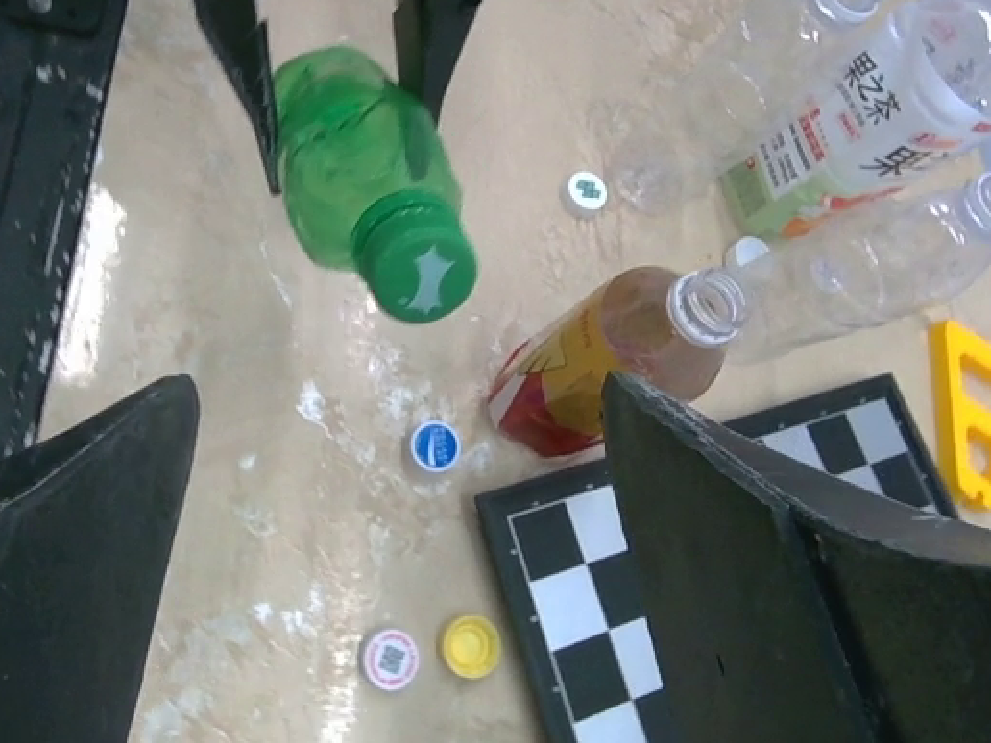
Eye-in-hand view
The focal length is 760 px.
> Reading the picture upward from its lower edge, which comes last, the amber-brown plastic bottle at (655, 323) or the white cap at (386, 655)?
The amber-brown plastic bottle.
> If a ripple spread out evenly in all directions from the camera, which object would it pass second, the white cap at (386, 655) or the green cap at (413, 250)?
The white cap.
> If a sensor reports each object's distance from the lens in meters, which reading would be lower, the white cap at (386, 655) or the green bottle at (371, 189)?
The green bottle.
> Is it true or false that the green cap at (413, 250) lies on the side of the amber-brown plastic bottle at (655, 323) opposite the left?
False.
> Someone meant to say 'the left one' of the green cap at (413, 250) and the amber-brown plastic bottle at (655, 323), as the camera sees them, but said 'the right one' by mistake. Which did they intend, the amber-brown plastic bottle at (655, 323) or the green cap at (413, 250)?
The green cap.
